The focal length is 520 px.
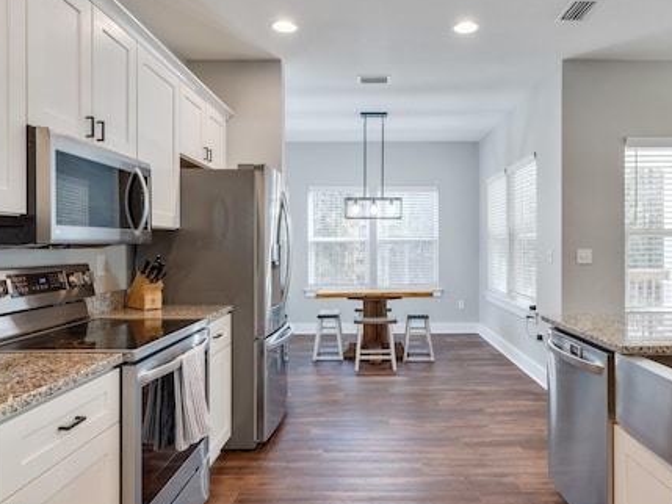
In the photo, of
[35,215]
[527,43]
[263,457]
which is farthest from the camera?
[527,43]

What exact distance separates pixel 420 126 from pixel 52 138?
16.4ft

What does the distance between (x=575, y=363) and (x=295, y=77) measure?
3.45 meters

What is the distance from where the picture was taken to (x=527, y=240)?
5160 millimetres

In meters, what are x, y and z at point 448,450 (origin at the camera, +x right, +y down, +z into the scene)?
(0.69, 1.21, 3.11)

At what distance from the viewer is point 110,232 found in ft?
7.25

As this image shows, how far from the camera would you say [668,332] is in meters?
1.97

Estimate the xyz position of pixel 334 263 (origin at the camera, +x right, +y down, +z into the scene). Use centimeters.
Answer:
(0, 17, 736)

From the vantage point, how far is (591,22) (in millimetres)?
3309

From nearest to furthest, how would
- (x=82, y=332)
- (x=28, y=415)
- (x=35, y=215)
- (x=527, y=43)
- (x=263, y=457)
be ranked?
(x=28, y=415)
(x=35, y=215)
(x=82, y=332)
(x=263, y=457)
(x=527, y=43)

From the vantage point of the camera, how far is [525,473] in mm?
2742

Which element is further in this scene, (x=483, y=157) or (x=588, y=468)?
(x=483, y=157)

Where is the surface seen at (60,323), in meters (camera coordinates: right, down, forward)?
(-1.19, 0.31, 2.37)

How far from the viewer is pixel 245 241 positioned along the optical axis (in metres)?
3.16

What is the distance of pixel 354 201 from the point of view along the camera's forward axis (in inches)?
230

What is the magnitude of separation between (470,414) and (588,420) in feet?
6.00

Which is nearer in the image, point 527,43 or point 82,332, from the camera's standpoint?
point 82,332

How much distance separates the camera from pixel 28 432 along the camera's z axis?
1323mm

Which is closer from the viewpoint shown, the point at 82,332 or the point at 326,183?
the point at 82,332

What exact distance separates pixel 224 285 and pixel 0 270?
1256 mm

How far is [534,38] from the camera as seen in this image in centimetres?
358

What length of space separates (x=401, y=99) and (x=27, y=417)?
179 inches

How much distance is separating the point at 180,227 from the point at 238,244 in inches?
14.2
